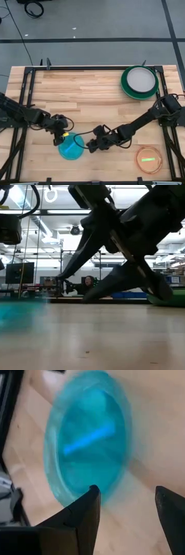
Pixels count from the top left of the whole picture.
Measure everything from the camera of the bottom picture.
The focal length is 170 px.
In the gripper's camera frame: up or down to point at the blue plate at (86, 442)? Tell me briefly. Should be up.
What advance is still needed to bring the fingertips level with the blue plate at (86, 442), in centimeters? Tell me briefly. 9.2 cm along the approach axis.
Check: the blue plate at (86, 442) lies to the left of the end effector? Yes
